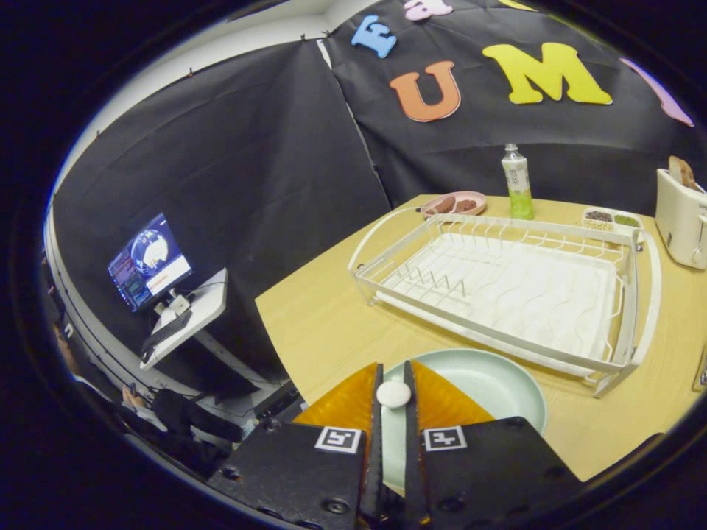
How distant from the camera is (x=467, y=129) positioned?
61.6cm

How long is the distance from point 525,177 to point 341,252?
20.07 inches

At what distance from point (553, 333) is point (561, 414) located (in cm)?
12.3

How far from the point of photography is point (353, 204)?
1.06 metres

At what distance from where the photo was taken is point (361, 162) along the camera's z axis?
1.00 meters

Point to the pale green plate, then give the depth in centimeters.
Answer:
[500,390], 16.8 centimeters

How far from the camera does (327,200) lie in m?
0.99

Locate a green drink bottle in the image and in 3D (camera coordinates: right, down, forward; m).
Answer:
[518, 184], at (0.366, -0.219, 0.414)

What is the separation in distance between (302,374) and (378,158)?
104.8 centimetres

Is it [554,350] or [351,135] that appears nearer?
[554,350]

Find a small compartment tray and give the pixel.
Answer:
[610, 218]

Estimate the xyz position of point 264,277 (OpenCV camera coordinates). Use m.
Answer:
(-0.380, 0.059, 0.959)

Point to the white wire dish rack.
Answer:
[507,287]

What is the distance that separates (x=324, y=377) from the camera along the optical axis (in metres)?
0.28

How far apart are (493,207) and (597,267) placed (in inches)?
16.19

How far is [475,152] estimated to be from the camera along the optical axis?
0.65 m

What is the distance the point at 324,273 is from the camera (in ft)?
1.80

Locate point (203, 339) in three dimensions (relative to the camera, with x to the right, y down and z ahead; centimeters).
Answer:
(-63.9, 33.6, 78.4)

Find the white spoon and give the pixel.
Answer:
(393, 394)

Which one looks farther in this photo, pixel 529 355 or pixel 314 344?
pixel 314 344

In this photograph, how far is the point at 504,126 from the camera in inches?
20.02

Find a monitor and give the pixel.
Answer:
[148, 261]

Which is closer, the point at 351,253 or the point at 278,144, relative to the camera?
the point at 351,253
